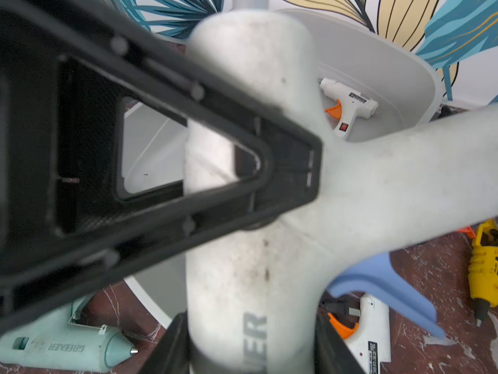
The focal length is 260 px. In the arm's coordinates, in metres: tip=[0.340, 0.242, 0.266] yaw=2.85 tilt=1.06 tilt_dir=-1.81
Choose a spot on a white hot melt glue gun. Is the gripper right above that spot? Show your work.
White hot melt glue gun: pixel (246, 271)
Where the gripper would land: (251, 327)
Gap right in the picture ≈ 0.002 m
Gap up in the picture ≈ 0.009 m
Picture right, in the arm's axes = (cos(yaw), sin(yaw)) = (cos(2.85), sin(2.85)) = (-0.958, 0.287)
Picture up, in the arm's axes = (-sin(yaw), cos(yaw)) = (-0.287, -0.958)
Move = gap right * picture right + gap up * picture up = 0.002 * (-0.958, 0.287) + 0.009 * (-0.287, -0.958) = (-0.004, -0.008) m
Target = tip + move = (0.340, 0.242) + (-0.004, -0.008) = (0.336, 0.234) m
Distance to move = sqrt((-0.004)^2 + (-0.008)^2) = 0.009 m
Lined up (within 0.02 m)? 0.009 < 0.02, so yes
